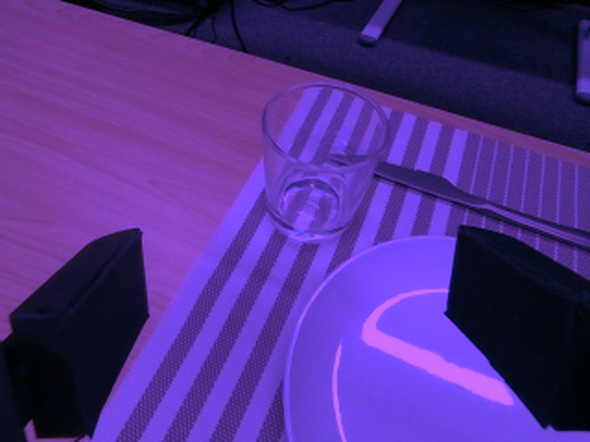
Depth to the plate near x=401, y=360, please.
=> About 24.1 centimetres
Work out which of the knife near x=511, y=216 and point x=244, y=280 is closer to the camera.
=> Point x=244, y=280
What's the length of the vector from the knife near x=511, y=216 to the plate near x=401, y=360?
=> About 14.6 centimetres
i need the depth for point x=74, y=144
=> About 31.9 centimetres
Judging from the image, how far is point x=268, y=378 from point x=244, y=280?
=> About 6.4 centimetres
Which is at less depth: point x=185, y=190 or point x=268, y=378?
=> Point x=268, y=378
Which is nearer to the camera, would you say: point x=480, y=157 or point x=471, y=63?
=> Point x=480, y=157
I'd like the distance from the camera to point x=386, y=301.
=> About 25.8 centimetres
